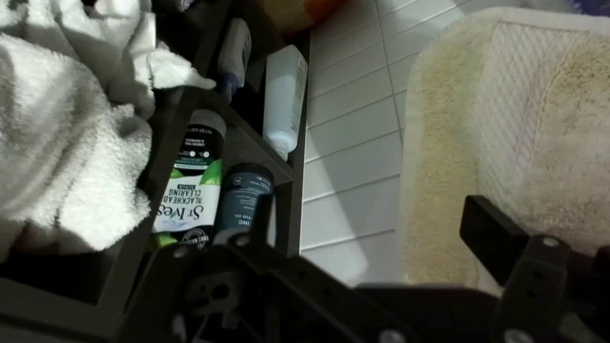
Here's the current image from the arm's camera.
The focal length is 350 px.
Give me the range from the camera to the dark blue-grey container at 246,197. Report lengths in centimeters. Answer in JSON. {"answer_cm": 42.5}
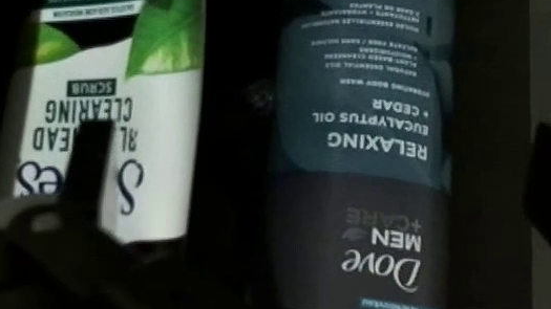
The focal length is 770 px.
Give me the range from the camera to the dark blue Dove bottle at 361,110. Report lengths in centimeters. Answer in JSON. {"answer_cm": 25.8}
